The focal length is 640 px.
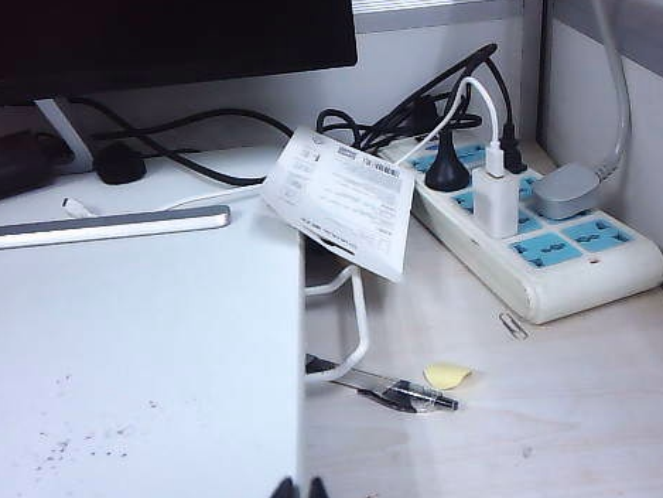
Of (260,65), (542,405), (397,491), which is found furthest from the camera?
(260,65)

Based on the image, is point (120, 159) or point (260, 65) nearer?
point (260, 65)

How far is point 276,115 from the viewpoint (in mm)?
602

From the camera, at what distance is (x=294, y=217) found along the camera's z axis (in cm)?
40.2

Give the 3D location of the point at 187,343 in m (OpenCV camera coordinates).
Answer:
(-0.071, 0.046, 0.323)

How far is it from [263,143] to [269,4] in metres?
0.197

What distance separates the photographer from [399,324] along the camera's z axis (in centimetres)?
41.5

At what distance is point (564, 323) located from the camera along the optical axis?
39.2 centimetres

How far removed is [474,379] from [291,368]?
12.0 centimetres

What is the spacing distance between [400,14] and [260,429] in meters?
0.414

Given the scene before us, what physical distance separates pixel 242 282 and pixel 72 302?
95mm

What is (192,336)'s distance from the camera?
0.327 metres

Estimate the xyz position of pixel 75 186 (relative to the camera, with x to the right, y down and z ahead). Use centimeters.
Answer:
(-20.3, -5.0, 52.3)

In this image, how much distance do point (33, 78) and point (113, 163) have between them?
10.5 centimetres

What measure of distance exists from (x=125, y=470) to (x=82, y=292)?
0.501 feet

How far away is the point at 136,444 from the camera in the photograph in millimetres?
266

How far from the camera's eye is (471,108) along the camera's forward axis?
22.18 inches

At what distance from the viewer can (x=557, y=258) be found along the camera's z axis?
0.391 metres

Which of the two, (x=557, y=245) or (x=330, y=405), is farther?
(x=557, y=245)

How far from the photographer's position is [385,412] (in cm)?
34.7

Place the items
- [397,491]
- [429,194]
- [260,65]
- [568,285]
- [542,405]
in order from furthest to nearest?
[429,194] > [260,65] > [568,285] > [542,405] > [397,491]

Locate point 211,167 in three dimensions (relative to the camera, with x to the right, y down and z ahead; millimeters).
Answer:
(-98, -66, 528)
